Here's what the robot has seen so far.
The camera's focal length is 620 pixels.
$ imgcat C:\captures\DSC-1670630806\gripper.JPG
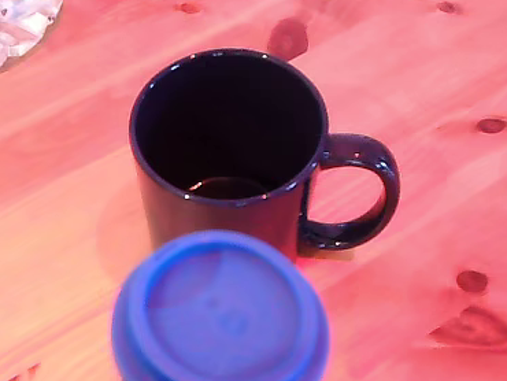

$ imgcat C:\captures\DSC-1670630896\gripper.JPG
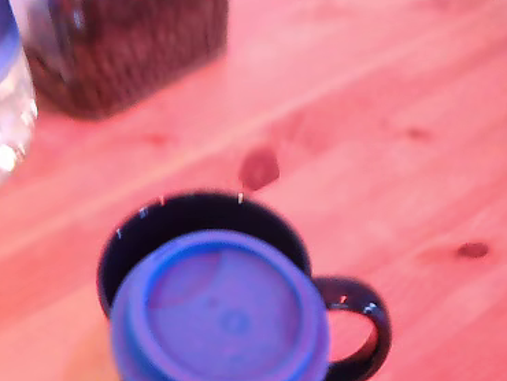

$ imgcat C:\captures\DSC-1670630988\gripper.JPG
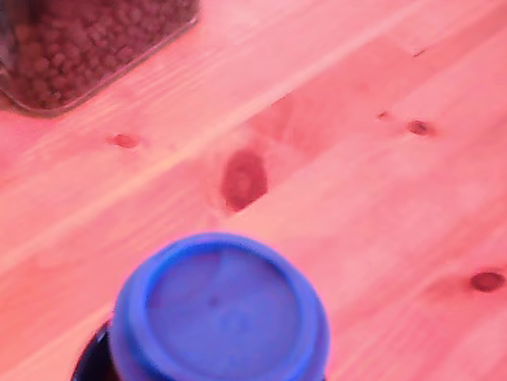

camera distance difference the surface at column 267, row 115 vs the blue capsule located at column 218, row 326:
10.8 inches
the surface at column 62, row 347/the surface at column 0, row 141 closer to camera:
the surface at column 62, row 347
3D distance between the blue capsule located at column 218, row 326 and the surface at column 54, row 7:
10.4 inches
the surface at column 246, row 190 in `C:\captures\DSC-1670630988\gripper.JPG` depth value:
13.2 inches
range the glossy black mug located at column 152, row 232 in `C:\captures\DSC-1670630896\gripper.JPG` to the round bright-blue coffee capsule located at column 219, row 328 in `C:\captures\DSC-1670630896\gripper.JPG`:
6.6 inches
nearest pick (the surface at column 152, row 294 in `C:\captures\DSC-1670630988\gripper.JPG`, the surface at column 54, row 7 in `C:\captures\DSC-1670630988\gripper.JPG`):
the surface at column 152, row 294 in `C:\captures\DSC-1670630988\gripper.JPG`
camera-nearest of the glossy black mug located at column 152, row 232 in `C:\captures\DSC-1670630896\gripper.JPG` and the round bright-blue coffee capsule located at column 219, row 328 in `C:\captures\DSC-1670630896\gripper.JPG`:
the round bright-blue coffee capsule
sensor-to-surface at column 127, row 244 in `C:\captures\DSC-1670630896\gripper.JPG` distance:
9.7 inches
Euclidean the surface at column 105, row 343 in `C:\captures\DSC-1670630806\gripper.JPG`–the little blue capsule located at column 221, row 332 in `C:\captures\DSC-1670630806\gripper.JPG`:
8.7 inches
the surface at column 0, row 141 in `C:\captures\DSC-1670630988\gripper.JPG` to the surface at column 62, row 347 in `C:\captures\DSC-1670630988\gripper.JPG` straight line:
5.0 inches
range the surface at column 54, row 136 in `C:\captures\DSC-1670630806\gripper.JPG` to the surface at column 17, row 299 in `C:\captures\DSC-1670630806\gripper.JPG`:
4.1 inches
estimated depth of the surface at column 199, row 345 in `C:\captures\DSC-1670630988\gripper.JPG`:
3.4 inches
